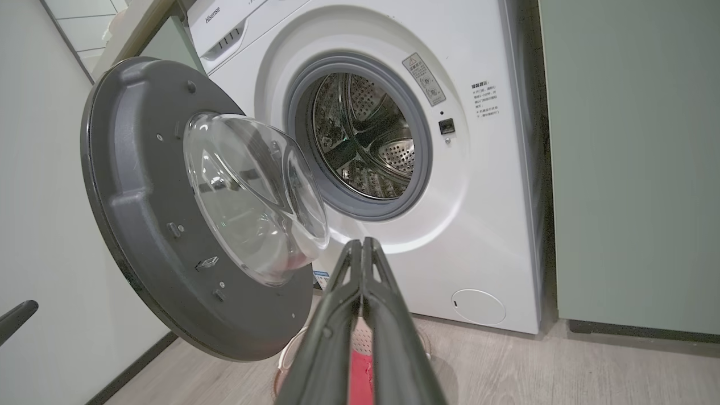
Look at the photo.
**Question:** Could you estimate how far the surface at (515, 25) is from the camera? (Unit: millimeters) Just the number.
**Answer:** 338

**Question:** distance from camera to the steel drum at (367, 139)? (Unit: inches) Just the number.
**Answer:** 32.1

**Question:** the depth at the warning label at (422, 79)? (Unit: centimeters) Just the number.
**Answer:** 42.2

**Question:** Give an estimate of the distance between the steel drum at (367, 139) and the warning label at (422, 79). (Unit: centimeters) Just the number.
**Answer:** 40.0

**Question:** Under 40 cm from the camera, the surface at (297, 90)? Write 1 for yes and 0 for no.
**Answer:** 0

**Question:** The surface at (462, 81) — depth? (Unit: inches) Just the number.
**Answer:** 15.0

